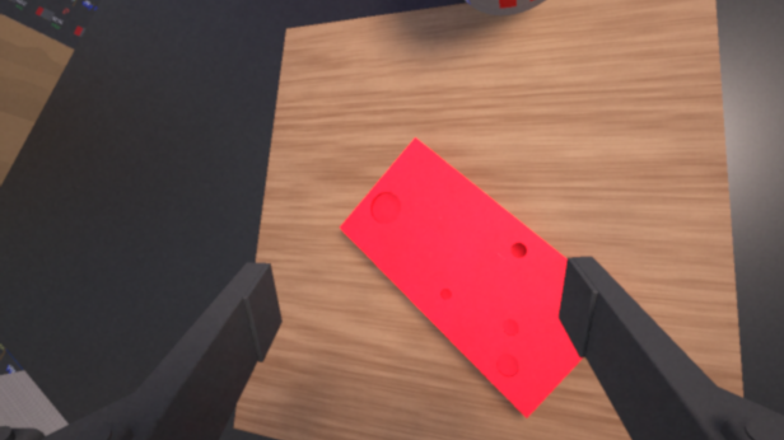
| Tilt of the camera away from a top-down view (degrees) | 21 deg |
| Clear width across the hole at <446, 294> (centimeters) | 0.8 cm |
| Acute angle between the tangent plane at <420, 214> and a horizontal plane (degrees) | 0 deg |
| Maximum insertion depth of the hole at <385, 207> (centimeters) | 0.5 cm |
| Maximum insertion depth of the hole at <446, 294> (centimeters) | 0.4 cm |
